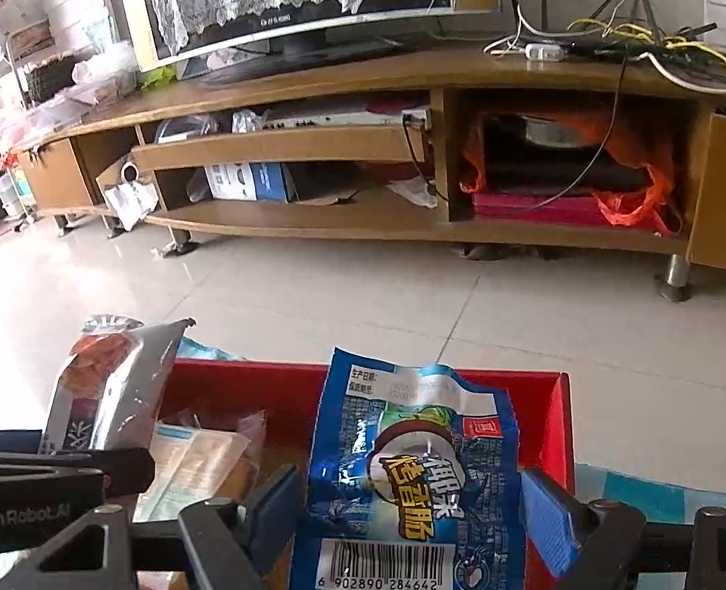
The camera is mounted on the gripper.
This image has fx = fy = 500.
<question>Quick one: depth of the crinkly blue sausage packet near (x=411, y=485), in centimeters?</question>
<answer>12.6 cm</answer>
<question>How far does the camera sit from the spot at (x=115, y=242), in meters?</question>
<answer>1.400 m</answer>
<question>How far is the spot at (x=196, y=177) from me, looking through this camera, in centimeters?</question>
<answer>113.3 cm</answer>
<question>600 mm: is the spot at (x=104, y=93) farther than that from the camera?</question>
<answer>yes</answer>
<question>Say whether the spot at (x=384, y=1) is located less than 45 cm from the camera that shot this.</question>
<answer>no</answer>
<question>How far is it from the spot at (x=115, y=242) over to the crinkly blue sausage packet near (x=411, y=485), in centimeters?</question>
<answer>150.4 cm</answer>
